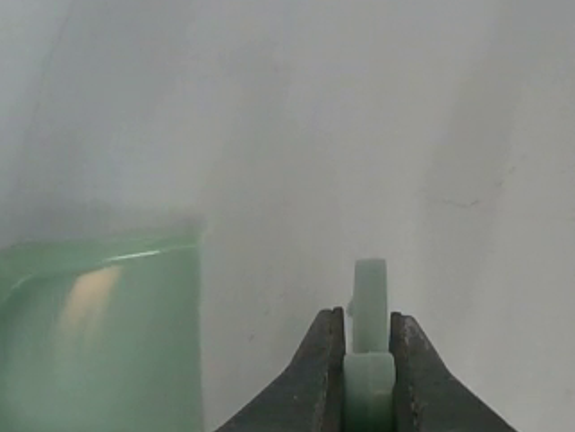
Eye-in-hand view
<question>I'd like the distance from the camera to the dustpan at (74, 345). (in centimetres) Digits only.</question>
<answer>41.2</answer>
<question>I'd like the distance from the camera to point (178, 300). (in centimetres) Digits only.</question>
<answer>41.5</answer>
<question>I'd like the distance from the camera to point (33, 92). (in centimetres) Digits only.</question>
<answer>49.1</answer>
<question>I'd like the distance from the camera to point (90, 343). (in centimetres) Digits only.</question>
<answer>41.1</answer>
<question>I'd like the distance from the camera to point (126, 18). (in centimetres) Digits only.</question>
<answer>50.9</answer>
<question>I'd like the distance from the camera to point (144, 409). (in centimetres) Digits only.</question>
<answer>39.1</answer>
